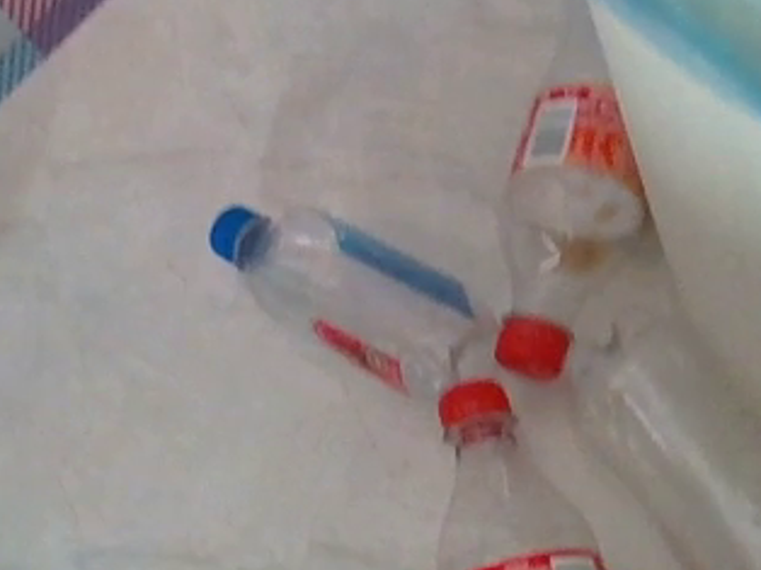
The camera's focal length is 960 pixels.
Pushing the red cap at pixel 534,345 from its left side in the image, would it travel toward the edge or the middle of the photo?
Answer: the edge
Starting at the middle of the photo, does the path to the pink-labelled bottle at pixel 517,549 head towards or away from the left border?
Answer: away from
